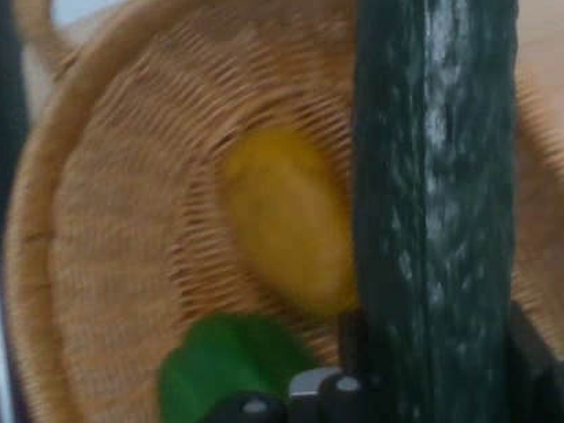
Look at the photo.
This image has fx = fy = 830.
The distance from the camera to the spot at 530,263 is 13.6 inches.
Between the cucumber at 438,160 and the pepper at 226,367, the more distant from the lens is the pepper.
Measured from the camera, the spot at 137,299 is 16.7 inches away.
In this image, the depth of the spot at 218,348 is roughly 14.0 inches.
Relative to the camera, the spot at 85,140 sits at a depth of 16.1 inches.
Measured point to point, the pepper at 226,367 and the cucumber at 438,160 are 8.4 inches apart.
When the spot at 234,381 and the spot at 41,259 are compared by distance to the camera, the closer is the spot at 234,381.
